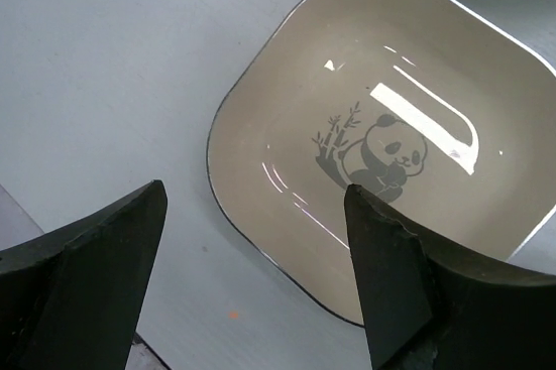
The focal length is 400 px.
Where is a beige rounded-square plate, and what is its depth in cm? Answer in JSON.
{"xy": [383, 88], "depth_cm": 21.0}
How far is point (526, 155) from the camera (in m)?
0.193
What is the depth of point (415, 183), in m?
0.205
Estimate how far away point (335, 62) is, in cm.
21.7
